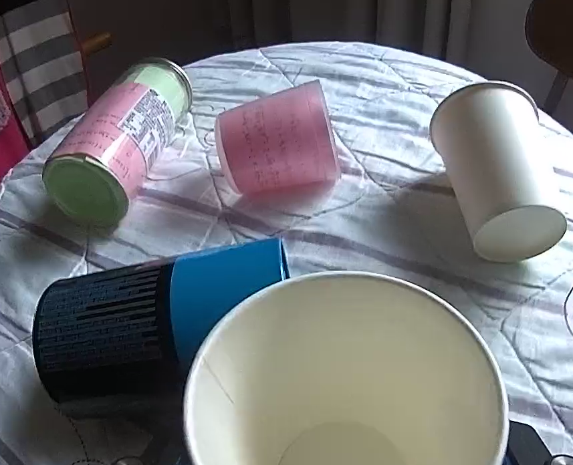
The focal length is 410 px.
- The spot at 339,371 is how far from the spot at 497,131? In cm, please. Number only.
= 15.4
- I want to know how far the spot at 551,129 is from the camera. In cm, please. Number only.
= 29.3
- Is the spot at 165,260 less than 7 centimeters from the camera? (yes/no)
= no
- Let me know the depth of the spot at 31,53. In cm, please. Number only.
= 75.7
